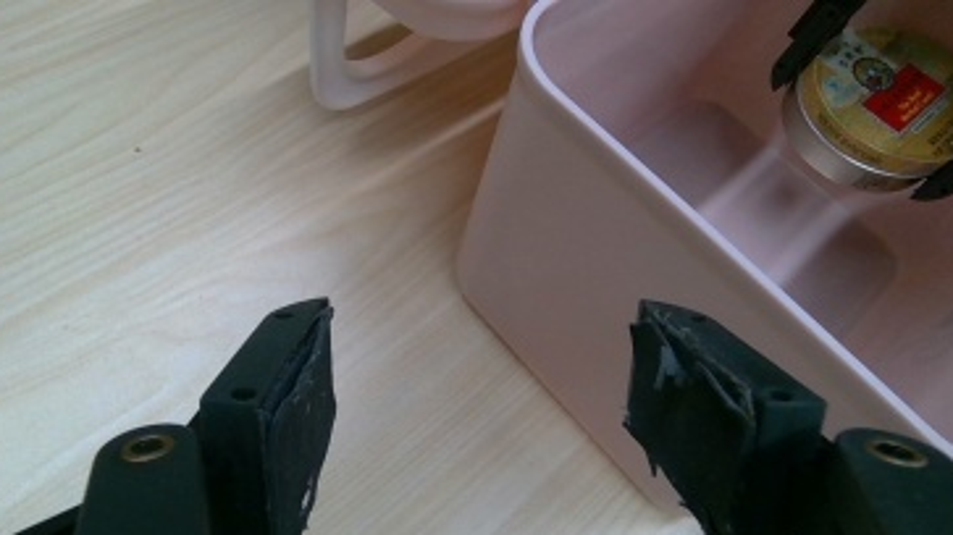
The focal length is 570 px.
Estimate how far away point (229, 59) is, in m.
0.29
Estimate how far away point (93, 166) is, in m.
0.26
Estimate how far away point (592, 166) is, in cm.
14.1
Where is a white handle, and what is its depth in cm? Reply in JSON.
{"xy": [347, 79], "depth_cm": 25.3}
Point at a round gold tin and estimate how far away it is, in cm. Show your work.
Position in the image: (883, 100)
Edge pixels: (822, 172), (944, 50)
Size in the image = √((944 − 822)² + (172 − 50)²) = 173 px
True size ≈ 7.1 cm
Depth = focal length × true size ÷ size in the image = 570 × 7.1 ÷ 173 = 23.4 cm
